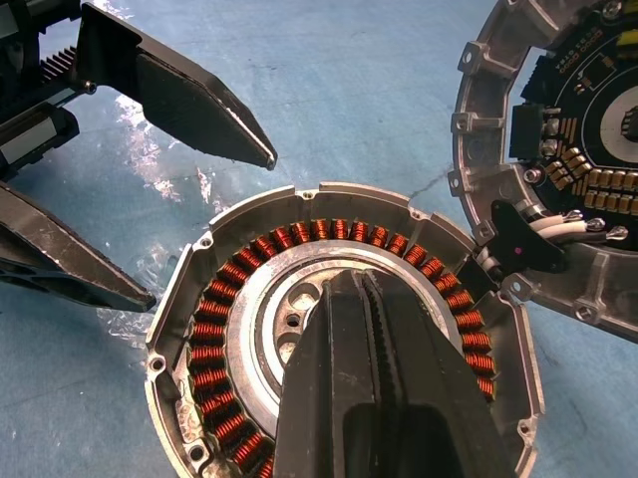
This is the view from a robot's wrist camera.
The range from the camera to the spot at [203, 456] is 3.3 inches.
The range from the camera to the spot at [430, 418] is 2.3 inches.
The spot at [112, 315] appears at a camera distance of 4.9 inches.
The camera is separated from the spot at [44, 333] by 4.7 inches.
The image puts the spot at [470, 88] at a depth of 4.4 inches.
In camera coordinates, the spot at [33, 67] has a depth of 4.6 inches.
Seen from the camera, the spot at [21, 398] lies at a depth of 4.2 inches.
The Euclidean distance from the spot at [112, 315] to the spot at [21, 398] measures 1.2 inches.
